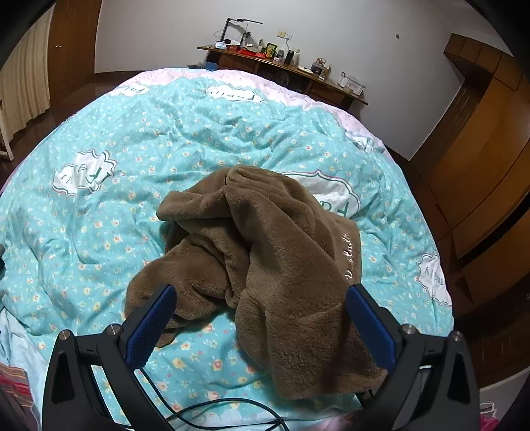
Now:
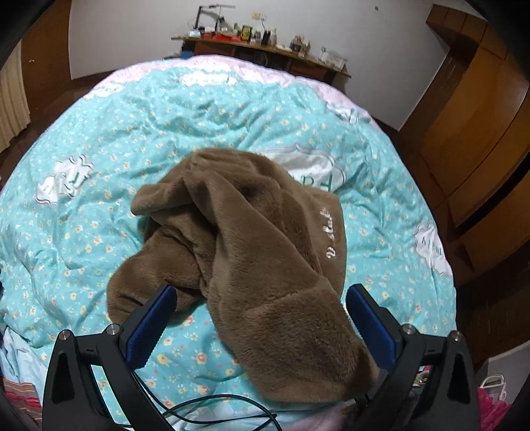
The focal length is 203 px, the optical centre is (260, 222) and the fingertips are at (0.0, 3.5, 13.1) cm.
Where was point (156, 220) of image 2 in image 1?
[185, 228]
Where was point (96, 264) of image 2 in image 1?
[115, 262]
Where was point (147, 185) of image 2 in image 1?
[175, 192]
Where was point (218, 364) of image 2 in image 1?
[232, 371]
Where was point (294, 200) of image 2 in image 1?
[323, 225]
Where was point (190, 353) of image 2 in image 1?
[207, 359]
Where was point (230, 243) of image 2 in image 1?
[283, 259]
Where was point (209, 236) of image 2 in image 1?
[242, 250]
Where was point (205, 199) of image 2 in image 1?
[246, 216]
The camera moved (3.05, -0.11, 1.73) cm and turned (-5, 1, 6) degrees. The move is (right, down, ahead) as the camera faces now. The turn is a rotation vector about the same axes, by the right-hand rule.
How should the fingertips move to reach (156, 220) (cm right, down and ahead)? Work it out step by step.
Same point in image 1: (185, 228)
Lens distortion: too large to triangulate
Depth by eye ≈ 23.3 cm
Right of the camera ≈ -13.1 cm
Down from the camera ≈ -0.3 cm
From the fingertips = (right, down, depth) - fingertips = (-13.1, -0.3, 23.3) - (0.0, 3.5, 13.1) = (-13.1, -3.8, 10.2) cm
Between the fingers? no
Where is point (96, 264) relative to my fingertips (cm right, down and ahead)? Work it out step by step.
Same point in image 1: (115, 262)
Lens distortion: too large to triangulate
Depth by eye ≈ 22.1 cm
Right of the camera ≈ -24.1 cm
Down from the camera ≈ 6.1 cm
From the fingertips = (right, down, depth) - fingertips = (-24.1, 6.1, 22.1) - (0.0, 3.5, 13.1) = (-24.1, 2.6, 9.0) cm
Between the fingers? no
